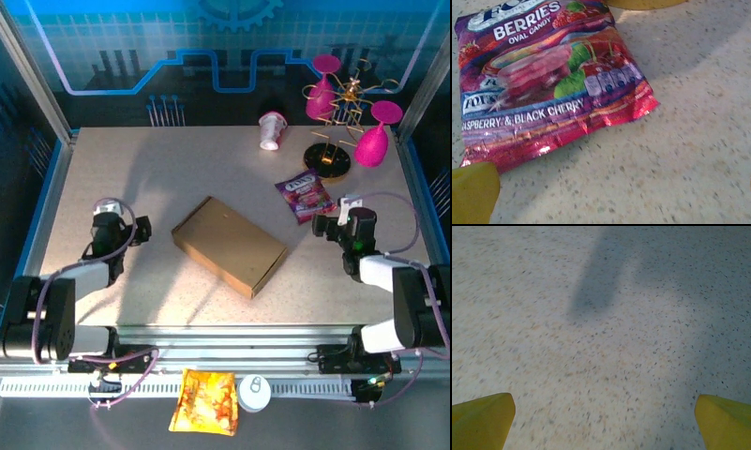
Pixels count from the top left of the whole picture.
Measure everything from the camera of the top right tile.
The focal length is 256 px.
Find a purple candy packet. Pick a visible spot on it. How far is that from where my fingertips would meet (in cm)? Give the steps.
Where the fingertips would meet: at (624, 176), depth ≈ 9.3 cm
Purple candy packet: at (541, 82), depth ≈ 15.0 cm
Ahead = object depth - fingertip depth = 15.0 - 9.3 = 5.7 cm
Right of the fingertips ≈ -4.8 cm
Down from the fingertips ≈ -3.4 cm
Distance = sqrt(ahead^2 + right^2 + down^2) = sqrt(5.7^2 + (-4.8)^2 + (-3.4)^2) = 8.2 cm
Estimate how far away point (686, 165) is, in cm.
15.7
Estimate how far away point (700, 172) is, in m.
0.155
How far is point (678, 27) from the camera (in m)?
0.220
